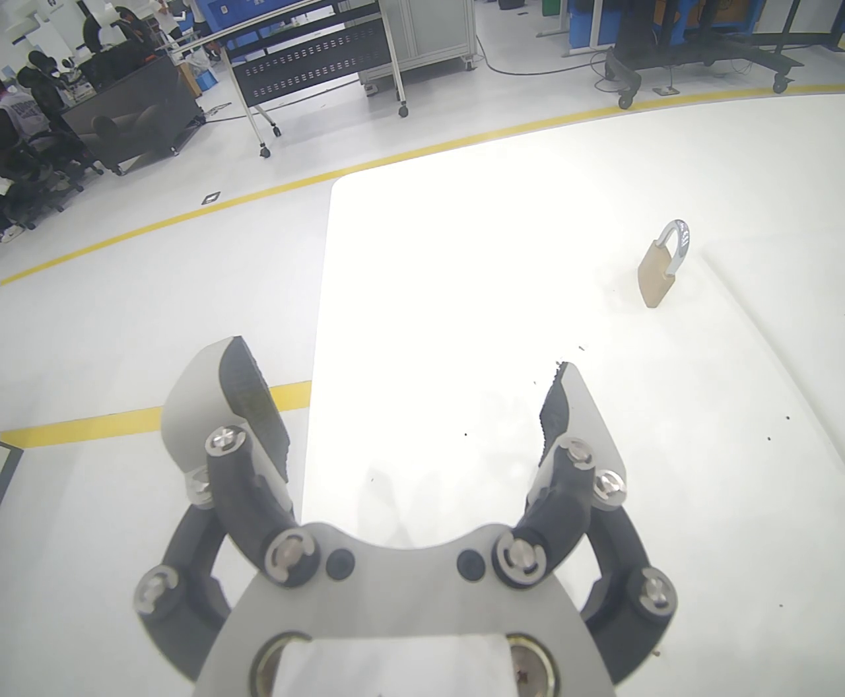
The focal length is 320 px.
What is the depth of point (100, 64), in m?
2.43
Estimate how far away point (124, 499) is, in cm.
101.0
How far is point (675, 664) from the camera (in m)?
0.14
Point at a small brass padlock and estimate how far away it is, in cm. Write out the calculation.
Pixel: (655, 274)
Edges: (643, 298), (685, 223)
Size in pixels = √((685 − 643)² + (298 − 223)²) = 86 px
Actual size ≈ 6.3 cm
Depth = focal length × actual size / size in pixels = 320 × 6.3 / 86 = 23.4 cm
